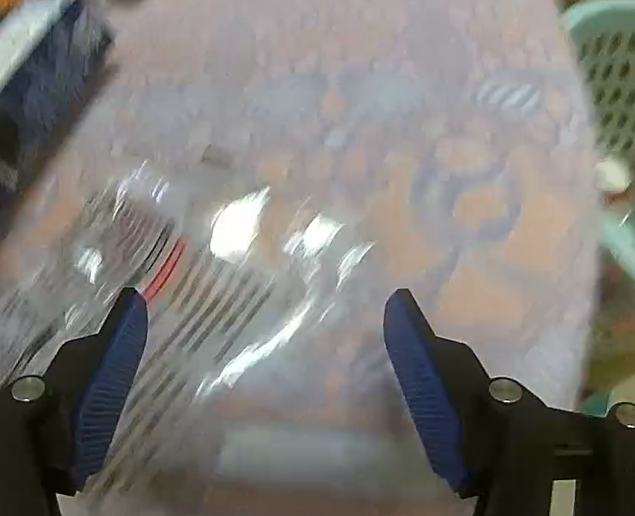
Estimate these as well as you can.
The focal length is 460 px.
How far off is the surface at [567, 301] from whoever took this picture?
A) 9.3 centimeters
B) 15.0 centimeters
B) 15.0 centimeters

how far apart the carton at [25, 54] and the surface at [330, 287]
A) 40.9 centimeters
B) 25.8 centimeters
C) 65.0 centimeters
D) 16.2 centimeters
D) 16.2 centimeters

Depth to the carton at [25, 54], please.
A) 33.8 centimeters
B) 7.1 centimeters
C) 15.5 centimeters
C) 15.5 centimeters

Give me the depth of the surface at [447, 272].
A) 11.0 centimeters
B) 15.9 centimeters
B) 15.9 centimeters

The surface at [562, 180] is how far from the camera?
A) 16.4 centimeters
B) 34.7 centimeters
A) 16.4 centimeters

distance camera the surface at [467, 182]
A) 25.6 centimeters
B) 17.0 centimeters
B) 17.0 centimeters

